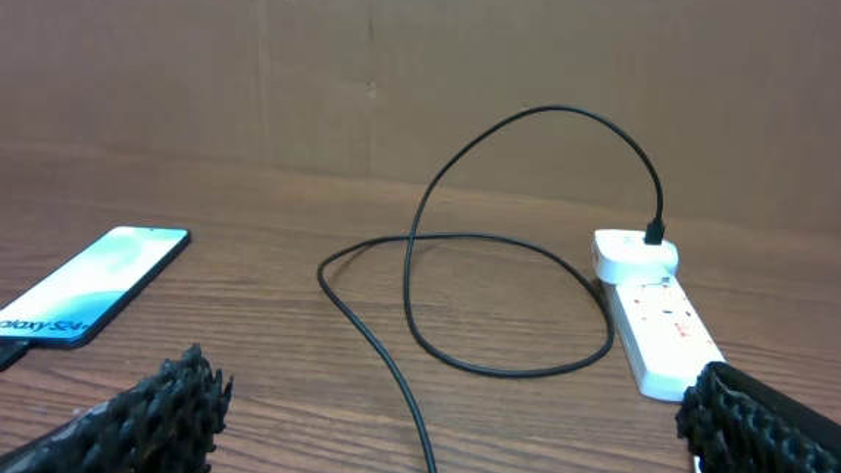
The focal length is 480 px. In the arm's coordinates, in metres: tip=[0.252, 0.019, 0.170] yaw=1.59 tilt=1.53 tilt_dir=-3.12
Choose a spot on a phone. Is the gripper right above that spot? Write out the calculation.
Phone: at (61, 313)
Going straight down, the gripper lands: below the image
Offset right in the image ≈ -0.288 m
Offset up in the image ≈ 0.206 m
Image right, in the arm's axes = (cos(yaw), sin(yaw)) = (cos(1.59), sin(1.59)) = (-0.019, 1.000)
Image up, in the arm's axes = (-sin(yaw), cos(yaw)) = (-1.000, -0.019)
Move = offset right × image right + offset up × image up = -0.288 × (-0.019, 1.000) + 0.206 × (-1.000, -0.019) = (-0.201, -0.292) m
Target = tip + move = (0.252, 0.019) + (-0.201, -0.292) = (0.051, -0.273) m
Length of the move = √((-0.201)² + (-0.292)²) = 0.354 m
Lined up (within 0.02 m)? 0.354 ≥ 0.02, so no
